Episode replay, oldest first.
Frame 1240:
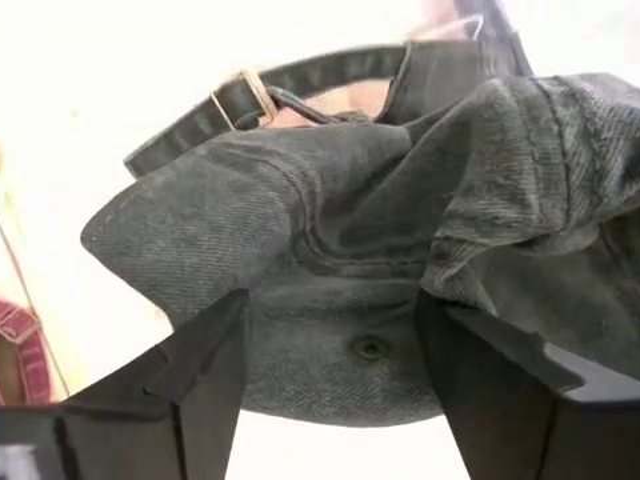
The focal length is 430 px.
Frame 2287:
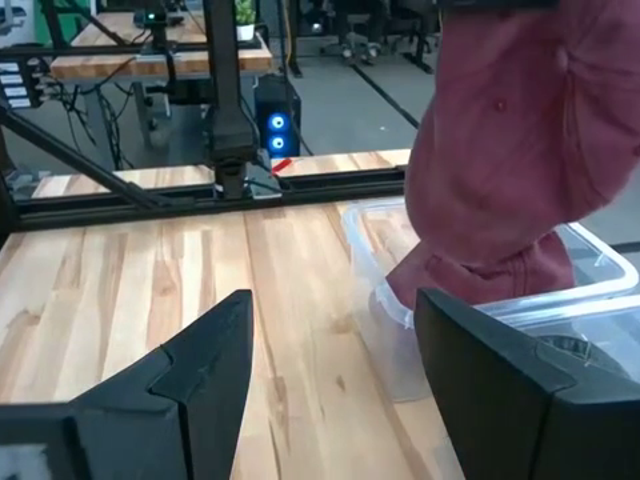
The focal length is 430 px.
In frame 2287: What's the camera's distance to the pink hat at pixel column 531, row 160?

roughly 310 mm

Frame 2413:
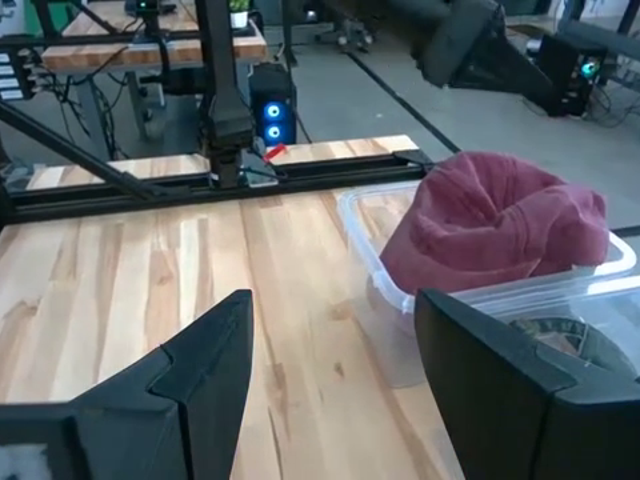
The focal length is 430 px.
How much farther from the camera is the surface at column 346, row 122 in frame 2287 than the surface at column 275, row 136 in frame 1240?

3189 mm

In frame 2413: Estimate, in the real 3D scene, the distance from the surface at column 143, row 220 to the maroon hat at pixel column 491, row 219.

roughly 519 mm

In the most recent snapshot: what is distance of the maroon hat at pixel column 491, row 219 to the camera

roughly 449 mm

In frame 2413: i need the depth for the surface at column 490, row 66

roughly 320 mm

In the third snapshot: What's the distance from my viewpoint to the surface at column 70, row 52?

roughly 1481 mm

